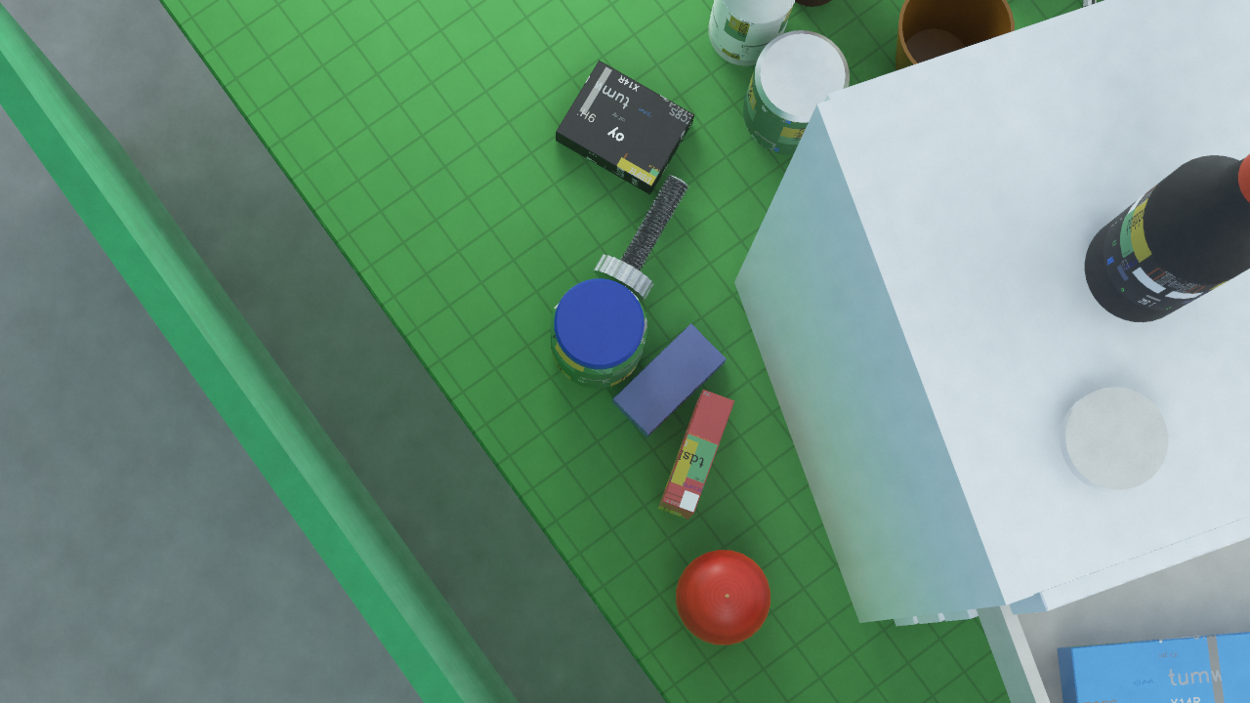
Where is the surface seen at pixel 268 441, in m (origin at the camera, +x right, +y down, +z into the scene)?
(-0.226, 0.057, 1.302)

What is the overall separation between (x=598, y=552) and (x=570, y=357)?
177 mm

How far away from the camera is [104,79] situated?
235.8cm

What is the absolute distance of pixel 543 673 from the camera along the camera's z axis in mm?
2274

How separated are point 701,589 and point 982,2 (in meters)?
0.52

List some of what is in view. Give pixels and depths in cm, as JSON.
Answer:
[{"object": "bolt", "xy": [644, 241], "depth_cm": 165.0}, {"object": "block", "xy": [669, 380], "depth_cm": 164.4}]

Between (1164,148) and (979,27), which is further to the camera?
(979,27)

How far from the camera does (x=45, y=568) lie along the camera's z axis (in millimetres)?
2274

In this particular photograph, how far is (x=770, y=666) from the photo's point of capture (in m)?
1.64

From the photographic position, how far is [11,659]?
2258mm

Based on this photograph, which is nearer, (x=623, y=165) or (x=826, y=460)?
(x=826, y=460)

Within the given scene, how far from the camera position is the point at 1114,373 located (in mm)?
1125

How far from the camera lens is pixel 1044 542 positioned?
1110mm

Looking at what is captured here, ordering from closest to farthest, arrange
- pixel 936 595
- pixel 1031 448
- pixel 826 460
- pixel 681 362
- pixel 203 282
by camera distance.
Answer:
pixel 1031 448 < pixel 936 595 < pixel 826 460 < pixel 681 362 < pixel 203 282

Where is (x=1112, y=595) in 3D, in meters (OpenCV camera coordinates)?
(0.312, 0.156, 1.316)

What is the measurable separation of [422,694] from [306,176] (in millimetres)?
553

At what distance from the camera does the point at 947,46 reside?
1712 mm

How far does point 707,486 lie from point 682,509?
80 millimetres
